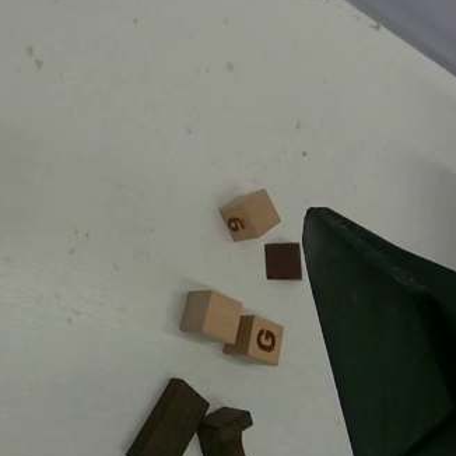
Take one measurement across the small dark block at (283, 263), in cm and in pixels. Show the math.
Real span ≈ 3.0 cm
Edges: (283, 244), (283, 280)
Span in the image = 280 − 244 = 36 px
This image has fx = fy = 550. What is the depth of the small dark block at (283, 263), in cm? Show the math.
Distance from the camera = focal length × real span ÷ span in the image = 550 × 3.0 ÷ 36 = 45.8 cm
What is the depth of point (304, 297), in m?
0.471
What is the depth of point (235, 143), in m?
0.476
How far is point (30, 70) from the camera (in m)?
0.394
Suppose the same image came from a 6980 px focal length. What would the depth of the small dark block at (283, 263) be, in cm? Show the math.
Distance from the camera = focal length × real span ÷ span in the image = 6980 × 3.0 ÷ 36 = 581.7 cm
